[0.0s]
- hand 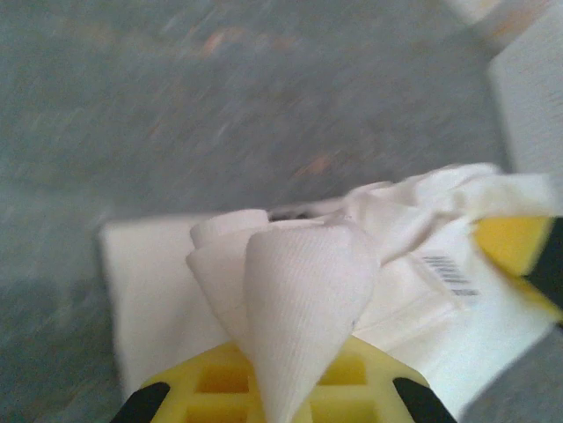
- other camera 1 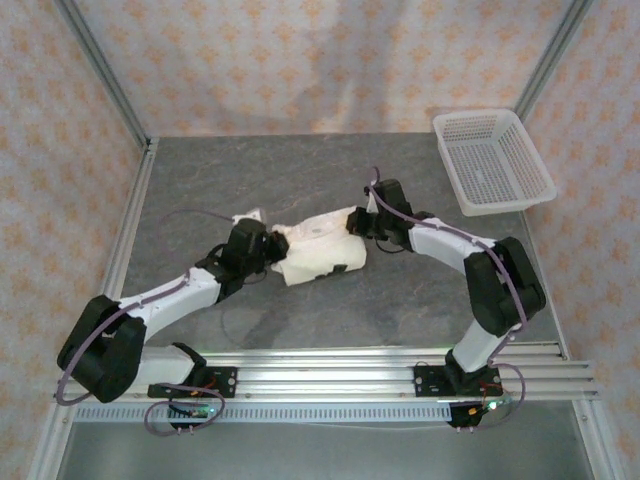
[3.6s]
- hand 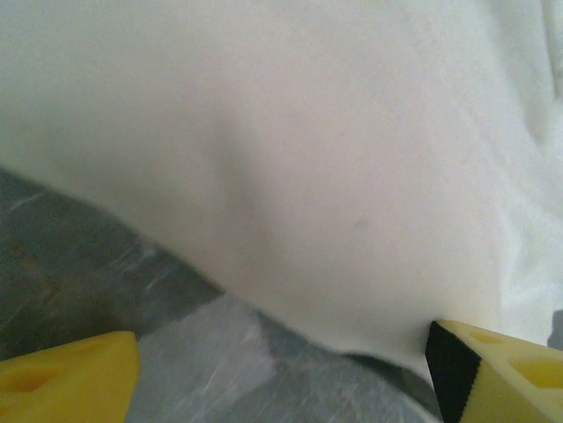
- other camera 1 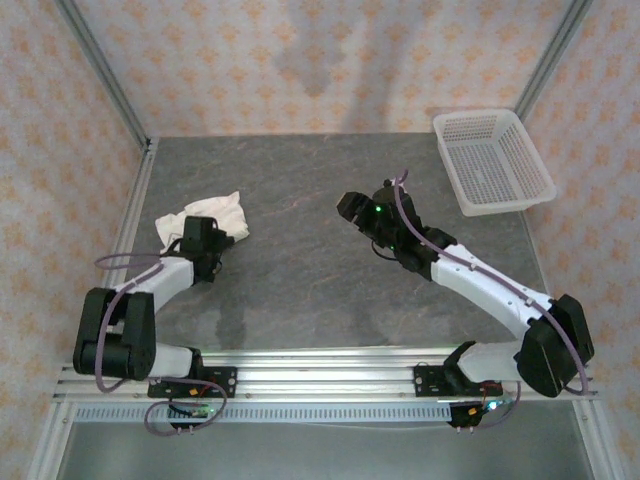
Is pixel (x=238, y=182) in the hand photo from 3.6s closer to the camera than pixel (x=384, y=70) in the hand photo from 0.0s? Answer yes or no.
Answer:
Yes
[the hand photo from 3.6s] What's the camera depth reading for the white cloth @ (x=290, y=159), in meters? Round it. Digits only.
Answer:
0.11
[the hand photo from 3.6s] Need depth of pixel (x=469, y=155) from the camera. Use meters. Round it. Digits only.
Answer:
0.15
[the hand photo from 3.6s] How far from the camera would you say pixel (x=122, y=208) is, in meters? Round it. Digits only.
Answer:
0.10
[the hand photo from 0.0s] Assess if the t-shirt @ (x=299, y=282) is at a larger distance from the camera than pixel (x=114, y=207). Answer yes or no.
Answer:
No
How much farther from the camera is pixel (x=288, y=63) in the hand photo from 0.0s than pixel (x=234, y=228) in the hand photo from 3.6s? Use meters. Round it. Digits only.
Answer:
0.16
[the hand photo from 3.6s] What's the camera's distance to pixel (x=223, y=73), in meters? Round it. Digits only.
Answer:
0.10
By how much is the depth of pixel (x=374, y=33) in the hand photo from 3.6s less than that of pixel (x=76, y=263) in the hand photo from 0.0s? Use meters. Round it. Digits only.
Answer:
0.03
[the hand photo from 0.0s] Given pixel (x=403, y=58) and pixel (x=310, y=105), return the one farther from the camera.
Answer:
pixel (x=403, y=58)
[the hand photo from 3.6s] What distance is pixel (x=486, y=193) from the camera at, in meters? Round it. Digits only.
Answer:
0.16
